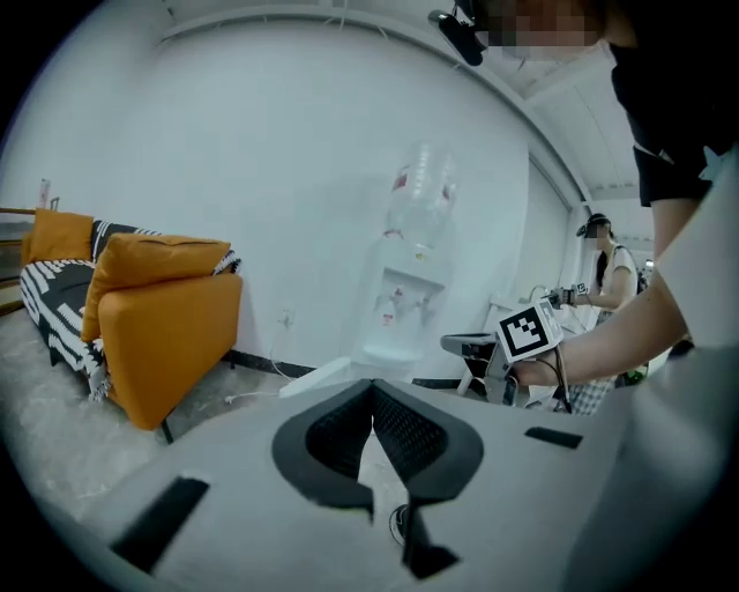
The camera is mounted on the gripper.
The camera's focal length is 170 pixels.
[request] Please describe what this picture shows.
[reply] A wide-angle view from a gripper shows a white-walled room with an orange sofa, a water dispenser holding a large clear bottle, and people wearing headgear on the right.
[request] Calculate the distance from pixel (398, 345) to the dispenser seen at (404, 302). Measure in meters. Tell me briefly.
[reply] It's about 0.170 m.
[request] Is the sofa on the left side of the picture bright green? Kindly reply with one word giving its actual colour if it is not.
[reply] Orange.
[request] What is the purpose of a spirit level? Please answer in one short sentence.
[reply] A spirit level is used to check whether a surface is horizontal or vertical.
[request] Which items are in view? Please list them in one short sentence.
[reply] The items in view include a sofa, cushions, a patterned throw, a water dispenser with a bottle, a black-and-white marker cube, people and gripper jaws.
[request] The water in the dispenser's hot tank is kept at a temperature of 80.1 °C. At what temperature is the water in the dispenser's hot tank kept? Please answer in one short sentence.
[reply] The water in the hot tank is kept at 80.1 °C.
